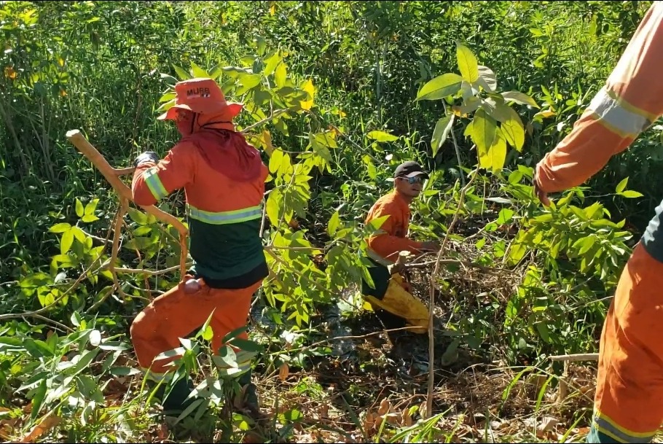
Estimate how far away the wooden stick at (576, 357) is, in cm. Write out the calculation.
Opposite edges: (548, 358), (598, 356)
True size ≈ 18.8 cm
Apparent size = √((598 - 548)² + (358 - 356)²) = 50 px
Focal length ≈ 690 px
Distance = focal length × true size / apparent size = 690 × 18.8 / 50 = 259.4 cm
